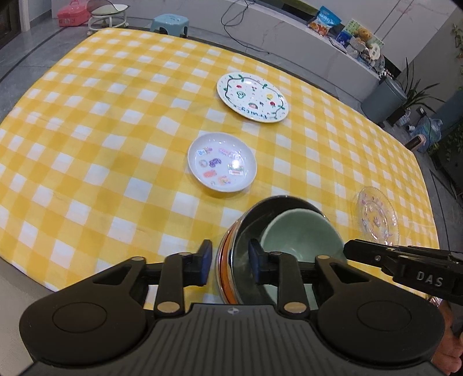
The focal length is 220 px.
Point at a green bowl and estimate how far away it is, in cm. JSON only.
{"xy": [304, 234], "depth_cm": 18.5}
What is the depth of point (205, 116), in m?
0.33
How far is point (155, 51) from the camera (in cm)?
38.0
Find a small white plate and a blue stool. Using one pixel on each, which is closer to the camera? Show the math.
Small white plate: at (220, 161), depth ~ 29.9 cm
Blue stool: at (169, 24), depth ~ 95.0 cm
Depths: 29.9 < 95.0
Closer: small white plate
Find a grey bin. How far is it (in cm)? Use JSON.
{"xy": [388, 97], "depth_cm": 122.8}
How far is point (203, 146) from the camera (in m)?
0.30
